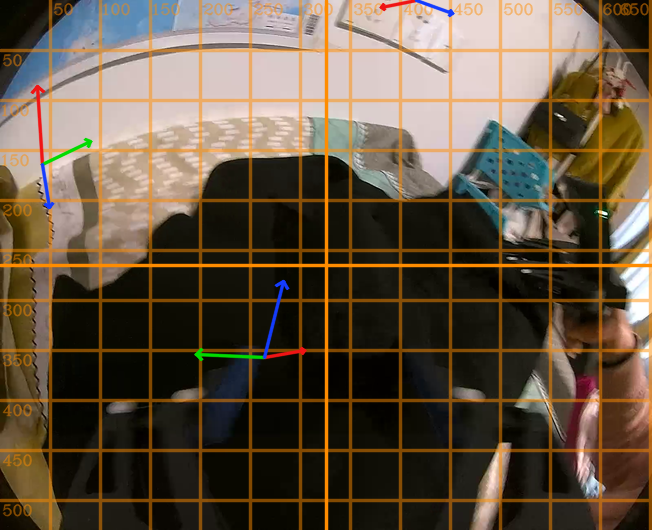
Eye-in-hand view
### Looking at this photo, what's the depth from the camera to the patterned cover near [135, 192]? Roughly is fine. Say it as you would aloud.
Twenty centimetres.

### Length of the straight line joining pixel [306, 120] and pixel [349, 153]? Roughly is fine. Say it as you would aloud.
Nine centimetres.

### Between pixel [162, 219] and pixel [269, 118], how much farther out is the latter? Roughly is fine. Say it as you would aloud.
Eight centimetres.

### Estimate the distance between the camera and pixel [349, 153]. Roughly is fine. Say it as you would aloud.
Thirty-four centimetres.

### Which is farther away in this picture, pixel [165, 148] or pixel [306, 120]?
Pixel [306, 120].

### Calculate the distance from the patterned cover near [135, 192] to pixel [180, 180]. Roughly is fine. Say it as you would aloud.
Five centimetres.

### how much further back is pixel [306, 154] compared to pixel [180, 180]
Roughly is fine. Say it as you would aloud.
Seven centimetres.

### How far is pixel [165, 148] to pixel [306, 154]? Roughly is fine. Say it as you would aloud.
Eighteen centimetres.

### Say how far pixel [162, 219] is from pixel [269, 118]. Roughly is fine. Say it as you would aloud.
Eighteen centimetres.

